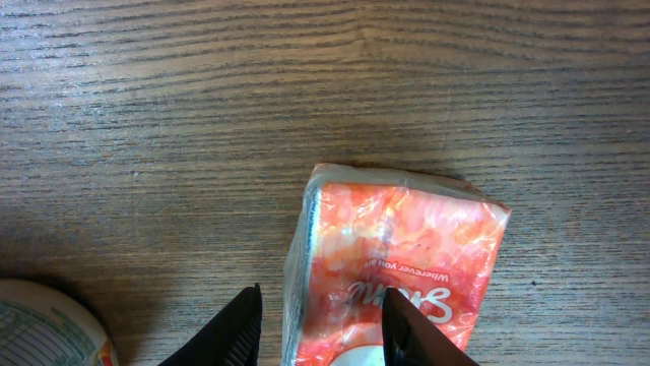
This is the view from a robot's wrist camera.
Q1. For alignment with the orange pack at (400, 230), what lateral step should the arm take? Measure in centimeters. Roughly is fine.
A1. That's 2 cm to the right.

